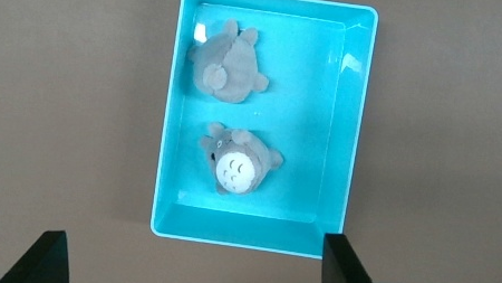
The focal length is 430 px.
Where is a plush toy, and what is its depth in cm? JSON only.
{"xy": [239, 159], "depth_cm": 56.8}
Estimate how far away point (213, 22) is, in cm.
63.2
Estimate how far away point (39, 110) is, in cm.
64.2
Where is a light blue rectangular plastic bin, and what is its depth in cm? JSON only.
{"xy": [314, 47], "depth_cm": 63.3}
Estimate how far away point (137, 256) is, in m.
0.656
